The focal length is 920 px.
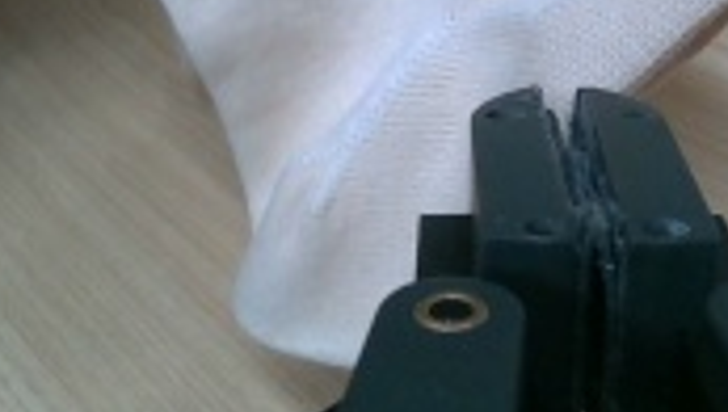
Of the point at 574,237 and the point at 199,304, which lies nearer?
the point at 574,237

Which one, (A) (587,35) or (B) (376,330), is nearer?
(B) (376,330)

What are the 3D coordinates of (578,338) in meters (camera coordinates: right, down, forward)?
(0.018, 0.011, 0.078)

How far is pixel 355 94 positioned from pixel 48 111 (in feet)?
0.350

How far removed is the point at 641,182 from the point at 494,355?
0.079 feet

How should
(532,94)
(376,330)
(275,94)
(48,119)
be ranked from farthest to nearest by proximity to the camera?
(48,119) > (275,94) > (532,94) > (376,330)

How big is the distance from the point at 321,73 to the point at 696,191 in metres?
0.069

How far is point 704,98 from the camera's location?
0.483ft

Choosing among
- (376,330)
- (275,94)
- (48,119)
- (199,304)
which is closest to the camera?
(376,330)

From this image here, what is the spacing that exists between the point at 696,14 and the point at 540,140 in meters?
0.031

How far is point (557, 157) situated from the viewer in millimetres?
87

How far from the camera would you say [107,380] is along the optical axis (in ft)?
0.569

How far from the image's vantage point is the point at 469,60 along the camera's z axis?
0.108 metres

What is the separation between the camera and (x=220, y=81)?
13.8cm

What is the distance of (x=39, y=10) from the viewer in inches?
9.02

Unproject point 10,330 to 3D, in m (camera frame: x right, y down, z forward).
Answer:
(-0.066, 0.023, 0.188)

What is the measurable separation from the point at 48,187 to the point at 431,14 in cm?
11.4

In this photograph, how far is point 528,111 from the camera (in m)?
0.094

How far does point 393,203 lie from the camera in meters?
0.113

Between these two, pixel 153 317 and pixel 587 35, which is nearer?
pixel 587 35

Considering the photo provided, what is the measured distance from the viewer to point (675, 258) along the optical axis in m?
0.071

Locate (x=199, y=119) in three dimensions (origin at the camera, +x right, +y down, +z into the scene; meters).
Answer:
(-0.033, -0.018, 0.192)

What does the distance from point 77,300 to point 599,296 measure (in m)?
0.129
